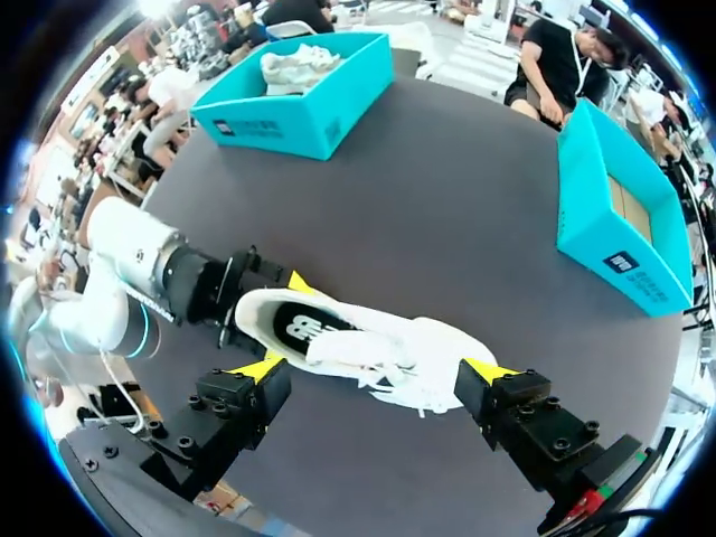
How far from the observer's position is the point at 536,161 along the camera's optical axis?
332 mm

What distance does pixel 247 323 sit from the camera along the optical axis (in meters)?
0.20

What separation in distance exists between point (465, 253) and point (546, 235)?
0.499ft

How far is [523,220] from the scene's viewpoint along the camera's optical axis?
310 millimetres

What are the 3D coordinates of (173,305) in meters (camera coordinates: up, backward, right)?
(-0.030, -0.165, -0.194)

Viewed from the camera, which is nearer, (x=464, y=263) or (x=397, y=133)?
(x=464, y=263)

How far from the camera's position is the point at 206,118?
1.061ft

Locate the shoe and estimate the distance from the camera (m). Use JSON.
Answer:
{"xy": [369, 346], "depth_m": 0.195}

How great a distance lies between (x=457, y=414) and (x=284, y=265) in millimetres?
321

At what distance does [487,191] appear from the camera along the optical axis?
0.33m

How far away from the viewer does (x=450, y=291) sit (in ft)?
0.98

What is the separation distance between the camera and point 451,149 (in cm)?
35.2

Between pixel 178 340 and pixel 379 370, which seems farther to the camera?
pixel 178 340

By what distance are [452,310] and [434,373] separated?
10.5 cm

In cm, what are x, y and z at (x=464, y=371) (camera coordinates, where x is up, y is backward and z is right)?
(-4.6, -9.9, 4.3)

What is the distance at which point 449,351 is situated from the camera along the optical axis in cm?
22.1

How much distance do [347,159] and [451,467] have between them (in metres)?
0.51

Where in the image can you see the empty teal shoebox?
(621, 212)

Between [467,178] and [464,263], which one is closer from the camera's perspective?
[464,263]
